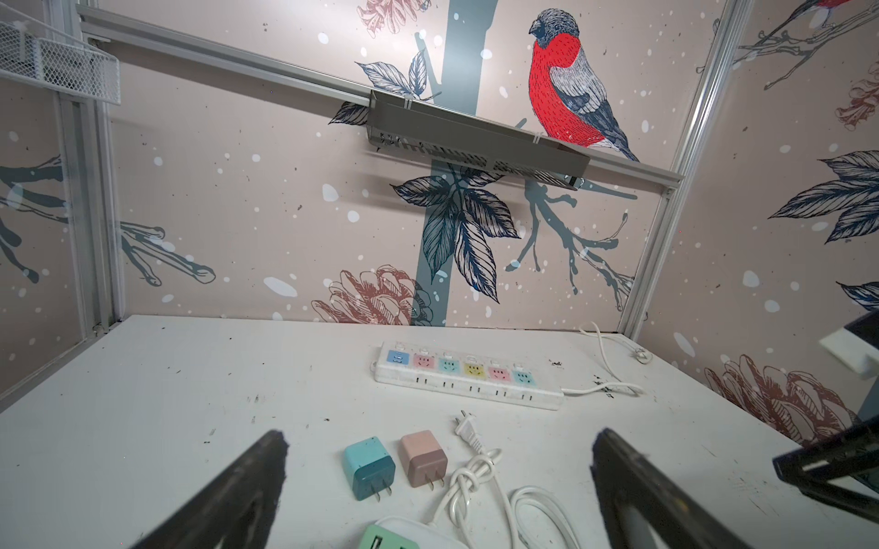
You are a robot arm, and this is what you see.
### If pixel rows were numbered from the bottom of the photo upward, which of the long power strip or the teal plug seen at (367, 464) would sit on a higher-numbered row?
the long power strip

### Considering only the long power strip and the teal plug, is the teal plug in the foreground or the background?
the foreground

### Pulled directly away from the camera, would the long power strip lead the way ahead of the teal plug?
yes

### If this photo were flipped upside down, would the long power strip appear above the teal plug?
no

